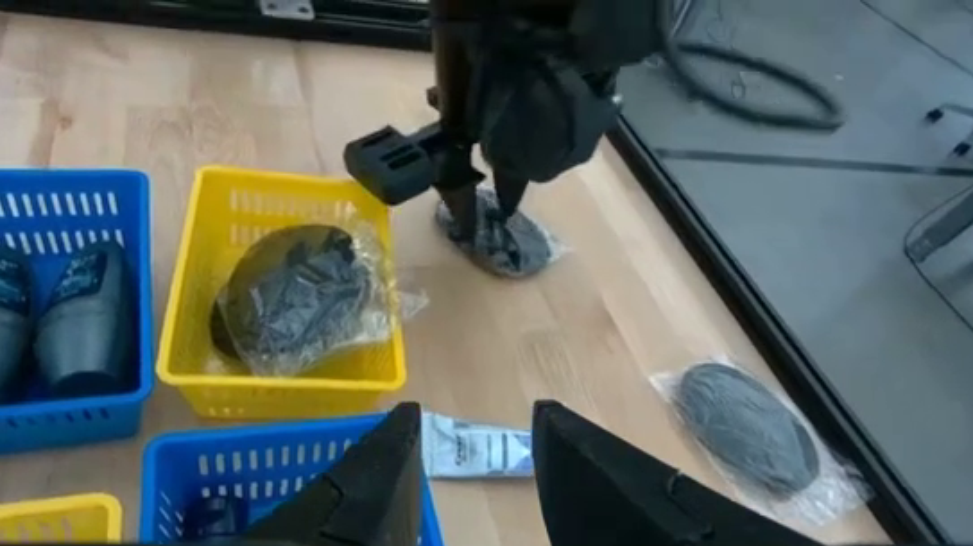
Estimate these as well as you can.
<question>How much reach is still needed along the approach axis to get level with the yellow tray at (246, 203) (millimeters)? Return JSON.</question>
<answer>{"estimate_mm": 264}</answer>
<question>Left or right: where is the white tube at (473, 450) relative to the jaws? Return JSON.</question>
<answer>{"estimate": "right"}</answer>
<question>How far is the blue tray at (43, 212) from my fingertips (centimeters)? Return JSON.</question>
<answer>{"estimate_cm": 31.6}</answer>
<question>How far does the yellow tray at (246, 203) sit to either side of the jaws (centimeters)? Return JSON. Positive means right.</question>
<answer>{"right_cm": -11.6}</answer>
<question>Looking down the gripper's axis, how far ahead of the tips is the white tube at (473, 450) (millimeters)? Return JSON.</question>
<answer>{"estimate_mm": 175}</answer>
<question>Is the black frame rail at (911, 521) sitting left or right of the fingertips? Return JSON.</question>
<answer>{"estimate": "right"}</answer>
